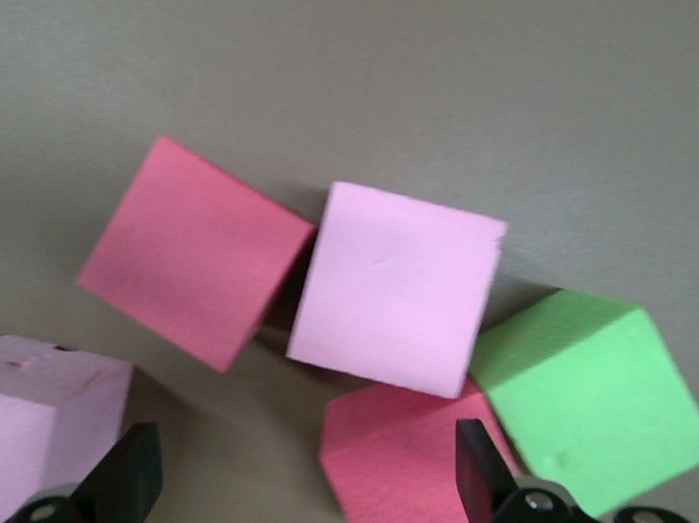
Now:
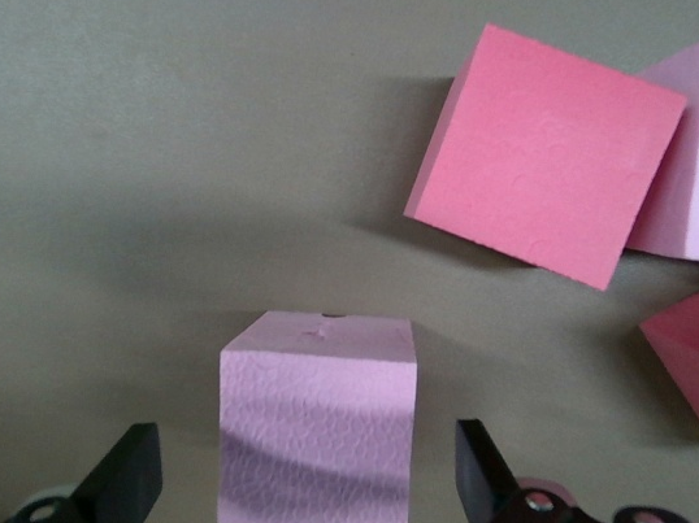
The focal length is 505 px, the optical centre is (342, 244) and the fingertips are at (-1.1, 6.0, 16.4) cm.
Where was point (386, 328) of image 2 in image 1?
[91, 369]
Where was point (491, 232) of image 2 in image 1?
[136, 307]
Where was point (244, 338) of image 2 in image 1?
out of view
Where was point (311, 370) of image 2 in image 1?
out of view
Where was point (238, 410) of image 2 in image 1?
out of view
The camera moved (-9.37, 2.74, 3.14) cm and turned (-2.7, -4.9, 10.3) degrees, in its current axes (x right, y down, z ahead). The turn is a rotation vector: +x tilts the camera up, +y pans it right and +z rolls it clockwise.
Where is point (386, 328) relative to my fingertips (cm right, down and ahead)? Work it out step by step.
In image 1: (91, 369)
Lens distortion: small
Corrected for the turn = (91, 369) rotated by (2.7, 4.9, -10.3) degrees = (168, 377)
Shift in x = 168 − 386 = -218 px
Pixels from centre = 168 − 342 = -174 px
Depth = (focal length × move right − pixels from centre × move ahead) / shift = (505 × (-9.37) − (-174) × 3.14) / (-218) = (-4731.85 − (-546.36)) / (-218) = -4185.49 / (-218) = 19.2 cm
Right of the camera = (x − centre x) × depth / focal length = (386 − 342) × 19.2 / 505 = 1.7 cm
Down from the camera = (y − centre y) × depth / focal length = (328 − 244) × 19.2 / 505 = 3.2 cm
From the fingertips = (right, down, depth) − fingertips = (1.7, 3.2, 19.2) − (-1.1, 6.0, 16.4) = (2.8, -2.8, 2.8) cm
Is that point where the fingertips would close? no
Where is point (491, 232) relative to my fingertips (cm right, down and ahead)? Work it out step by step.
In image 1: (136, 307)
Lens distortion: small
Corrected for the turn = (136, 307) rotated by (2.7, 4.9, -10.3) degrees = (197, 312)
Shift in x = 197 − 491 = -294 px
Pixels from centre = 197 − 342 = -145 px
Depth = (focal length × move right − pixels from centre × move ahead) / shift = (505 × (-9.37) − (-145) × 3.14) / (-294) = (-4731.85 − (-455.3)) / (-294) = -4276.55 / (-294) = 14.5 cm
Right of the camera = (x − centre x) × depth / focal length = (491 − 342) × 14.5 / 505 = 4.3 cm
Down from the camera = (y − centre y) × depth / focal length = (232 − 244) × 14.5 / 505 = -0.3 cm
From the fingertips = (right, down, depth) − fingertips = (4.3, -0.3, 14.5) − (-1.1, 6.0, 16.4) = (5.4, -6.3, -1.9) cm
Is that point where the fingertips would close? no
